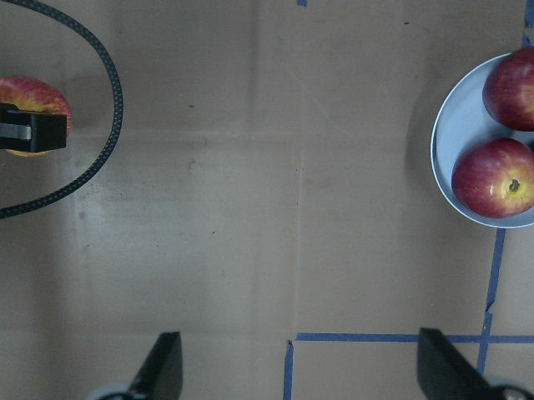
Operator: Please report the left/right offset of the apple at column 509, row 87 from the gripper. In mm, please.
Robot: My estimate is 207 millimetres right.
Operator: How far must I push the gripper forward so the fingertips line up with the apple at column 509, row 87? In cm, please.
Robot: 20.4 centimetres ahead.
